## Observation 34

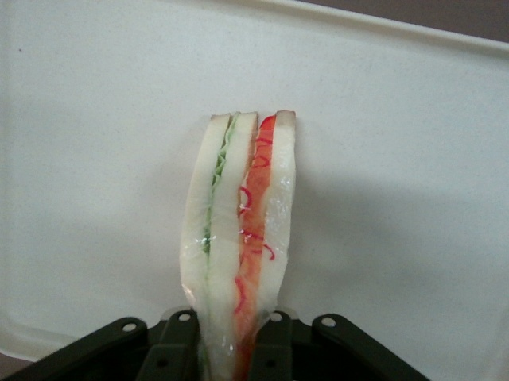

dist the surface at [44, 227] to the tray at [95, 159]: 63 millimeters.
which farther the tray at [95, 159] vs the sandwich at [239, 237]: The tray.
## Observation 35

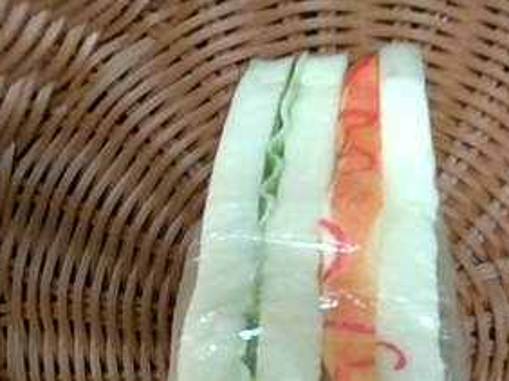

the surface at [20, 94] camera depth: 205 millimeters.
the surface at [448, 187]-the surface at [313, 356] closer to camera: The surface at [313, 356].
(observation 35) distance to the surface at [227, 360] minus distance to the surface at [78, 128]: -77 millimeters.
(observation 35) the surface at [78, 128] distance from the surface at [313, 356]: 113 millimeters.
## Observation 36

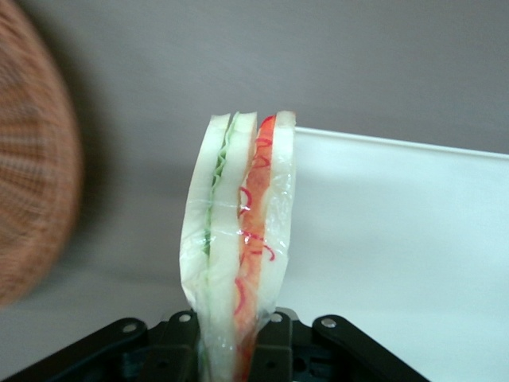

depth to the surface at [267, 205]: 134 millimeters.
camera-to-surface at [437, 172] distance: 276 millimeters.
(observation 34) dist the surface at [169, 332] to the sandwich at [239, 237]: 42 millimeters.
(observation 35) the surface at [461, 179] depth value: 205 millimeters.
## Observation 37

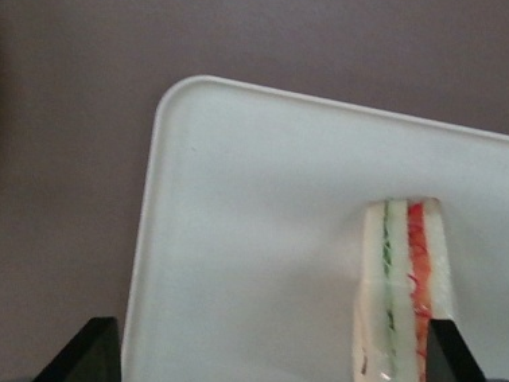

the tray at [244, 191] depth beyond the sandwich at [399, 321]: 77 millimeters.
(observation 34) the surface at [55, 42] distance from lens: 182 millimeters.
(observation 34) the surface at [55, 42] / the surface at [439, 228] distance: 259 millimeters.
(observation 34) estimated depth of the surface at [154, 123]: 189 millimeters.
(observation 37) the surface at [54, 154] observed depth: 380 millimeters.
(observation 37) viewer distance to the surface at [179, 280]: 380 millimeters.
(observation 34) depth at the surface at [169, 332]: 107 millimeters.
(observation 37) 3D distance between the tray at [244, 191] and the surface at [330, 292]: 92 millimeters.
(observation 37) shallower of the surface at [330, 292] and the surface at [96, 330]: The surface at [96, 330].
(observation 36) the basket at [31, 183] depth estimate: 267 millimeters.
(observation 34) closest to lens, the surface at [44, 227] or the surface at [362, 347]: The surface at [362, 347].
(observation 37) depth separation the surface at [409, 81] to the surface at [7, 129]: 57 millimeters.
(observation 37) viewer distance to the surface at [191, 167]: 362 millimeters.
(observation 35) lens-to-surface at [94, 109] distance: 215 millimeters.
